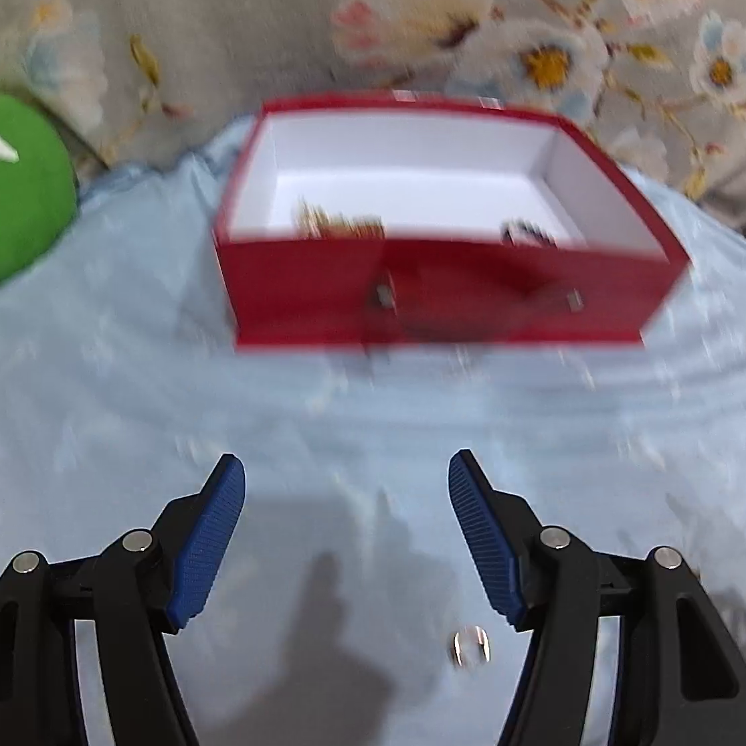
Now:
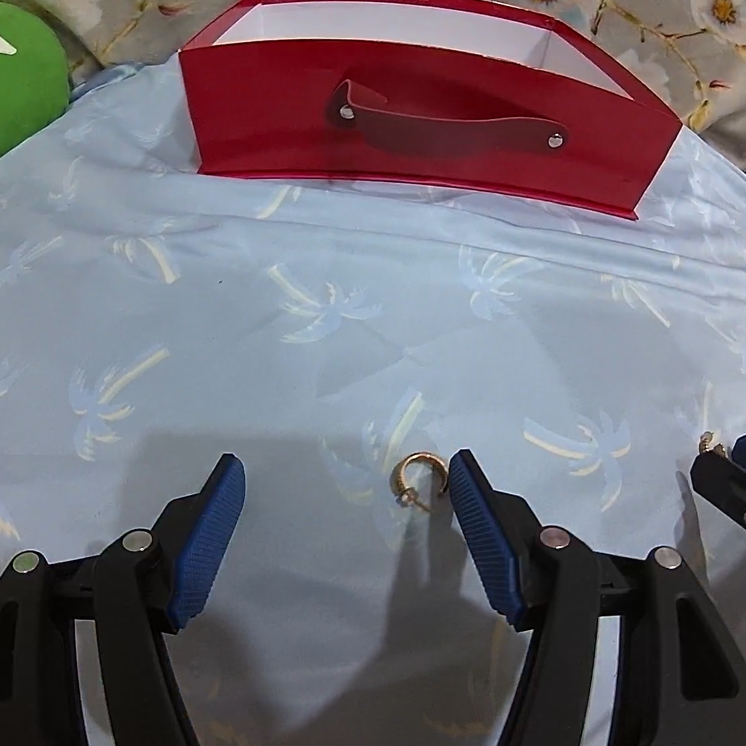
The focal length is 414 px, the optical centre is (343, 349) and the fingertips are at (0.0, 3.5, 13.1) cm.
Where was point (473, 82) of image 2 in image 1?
[498, 260]
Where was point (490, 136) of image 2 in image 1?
[515, 310]
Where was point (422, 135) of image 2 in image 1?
[454, 319]
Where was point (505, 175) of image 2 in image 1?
[526, 330]
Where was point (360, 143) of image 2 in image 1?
[394, 320]
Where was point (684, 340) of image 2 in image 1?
[678, 480]
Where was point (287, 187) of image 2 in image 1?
[331, 373]
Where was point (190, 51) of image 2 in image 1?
[225, 246]
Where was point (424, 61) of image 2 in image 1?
[458, 253]
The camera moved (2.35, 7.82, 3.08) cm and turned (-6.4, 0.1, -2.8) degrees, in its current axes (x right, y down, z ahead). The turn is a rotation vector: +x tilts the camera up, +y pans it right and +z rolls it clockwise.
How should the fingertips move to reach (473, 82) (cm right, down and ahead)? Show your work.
In image 1: (498, 260)
Lens distortion: too large to triangulate
Depth by eye ≈ 18.5 cm
Right of the camera ≈ 7.1 cm
Down from the camera ≈ -14.7 cm
Offset = (right, down, depth) - fingertips = (7.1, -14.7, 18.5) - (0.0, 3.5, 13.1) = (7.1, -18.2, 5.4) cm
Between the fingers? no
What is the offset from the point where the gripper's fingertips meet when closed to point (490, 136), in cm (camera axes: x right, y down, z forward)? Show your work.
In image 1: (515, 310)
Lens distortion: too large to triangulate
Depth by eye ≈ 20.3 cm
Right of the camera ≈ 8.4 cm
Down from the camera ≈ -12.2 cm
Offset = (right, down, depth) - fingertips = (8.4, -12.2, 20.3) - (0.0, 3.5, 13.1) = (8.4, -15.7, 7.2) cm
Between the fingers? no
